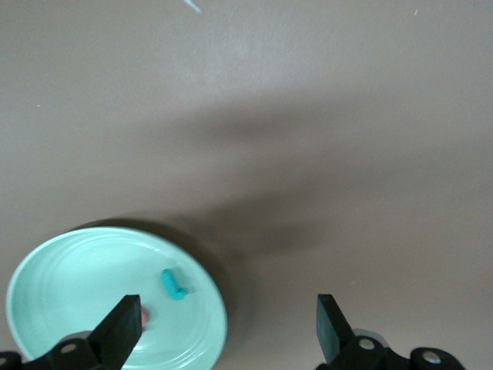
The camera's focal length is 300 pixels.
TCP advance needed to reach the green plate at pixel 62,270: 0.111 meters
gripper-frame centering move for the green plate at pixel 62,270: left: 0.164 meters, down: 0.024 meters
